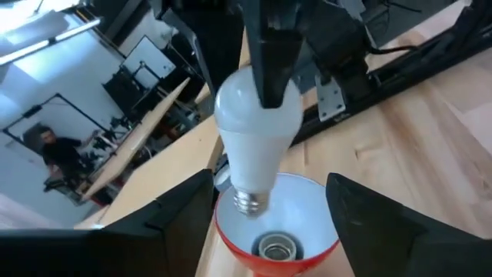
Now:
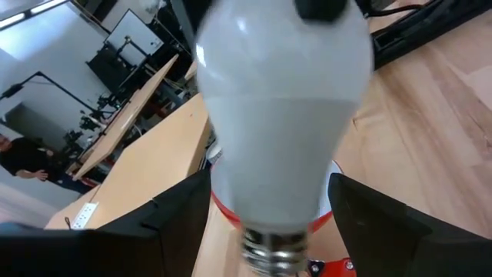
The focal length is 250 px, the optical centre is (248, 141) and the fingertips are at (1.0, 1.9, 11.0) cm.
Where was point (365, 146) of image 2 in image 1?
[368, 178]
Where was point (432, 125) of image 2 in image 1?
[430, 160]
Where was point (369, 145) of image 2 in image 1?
[372, 178]
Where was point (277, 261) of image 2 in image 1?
out of view
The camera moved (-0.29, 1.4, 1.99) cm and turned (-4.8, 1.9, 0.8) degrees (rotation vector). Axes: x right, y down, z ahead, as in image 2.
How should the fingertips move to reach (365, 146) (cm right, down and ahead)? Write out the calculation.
Same point in image 1: (368, 178)
Lens distortion: small
With the camera's turn undone = (368, 178) rotated by (4.8, -1.9, -0.8) degrees = (357, 155)
Parallax in y = 155 - 146 = 9 px, too small to triangulate
Depth by eye: about 32.7 cm
Right of the camera: about 15.5 cm
Down from the camera: about 0.7 cm
From the fingertips = (right, down, depth) - fingertips = (15.5, 0.7, 32.7) - (1.0, 1.9, 11.0) = (14.5, -1.2, 21.7) cm
Between the fingers? no
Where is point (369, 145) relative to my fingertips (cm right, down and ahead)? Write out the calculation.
Same point in image 1: (372, 178)
Lens distortion: small, but the shift is too small to rely on once the turn is undone
Depth by eye: about 32.4 cm
Right of the camera: about 15.9 cm
Down from the camera: about 0.6 cm
From the fingertips = (right, down, depth) - fingertips = (15.9, 0.6, 32.4) - (1.0, 1.9, 11.0) = (14.9, -1.3, 21.4) cm
Between the fingers? no
